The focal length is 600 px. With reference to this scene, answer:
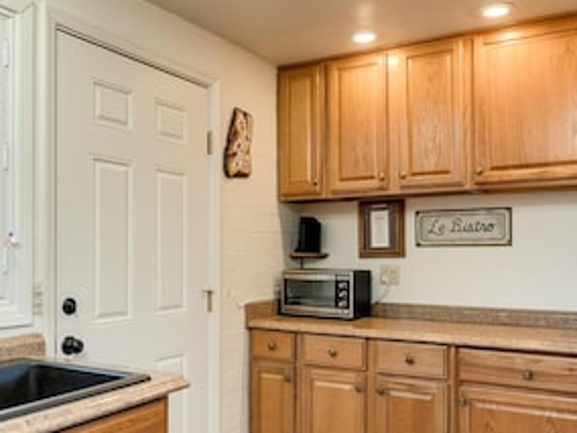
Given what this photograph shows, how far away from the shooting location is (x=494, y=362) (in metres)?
2.55

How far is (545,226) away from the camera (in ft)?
9.91

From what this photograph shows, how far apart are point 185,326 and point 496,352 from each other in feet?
4.52

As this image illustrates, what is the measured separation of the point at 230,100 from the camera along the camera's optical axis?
10.2 ft

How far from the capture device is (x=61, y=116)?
7.12ft

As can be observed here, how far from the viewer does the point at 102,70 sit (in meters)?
2.36

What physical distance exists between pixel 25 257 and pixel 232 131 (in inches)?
52.9

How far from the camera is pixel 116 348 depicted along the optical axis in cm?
237

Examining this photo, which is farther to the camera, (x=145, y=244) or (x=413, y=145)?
(x=413, y=145)

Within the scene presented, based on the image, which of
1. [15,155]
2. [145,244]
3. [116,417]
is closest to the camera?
[116,417]

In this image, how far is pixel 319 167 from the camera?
10.9 ft

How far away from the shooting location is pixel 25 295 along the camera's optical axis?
6.52ft

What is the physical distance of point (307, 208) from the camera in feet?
12.0

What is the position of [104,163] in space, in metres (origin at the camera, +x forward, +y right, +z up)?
(2.35, -0.73, 0.20)

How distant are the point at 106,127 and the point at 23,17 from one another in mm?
488

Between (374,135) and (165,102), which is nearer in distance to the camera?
(165,102)

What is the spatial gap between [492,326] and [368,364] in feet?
2.25

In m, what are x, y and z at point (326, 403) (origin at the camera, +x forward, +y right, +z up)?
(2.92, 0.18, -0.93)

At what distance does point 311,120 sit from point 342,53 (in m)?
0.39

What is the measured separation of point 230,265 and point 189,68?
3.22 feet

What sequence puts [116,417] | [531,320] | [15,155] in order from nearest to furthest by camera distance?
[116,417] < [15,155] < [531,320]

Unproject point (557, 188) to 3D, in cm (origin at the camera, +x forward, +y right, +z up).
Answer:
(289, 127, 13)
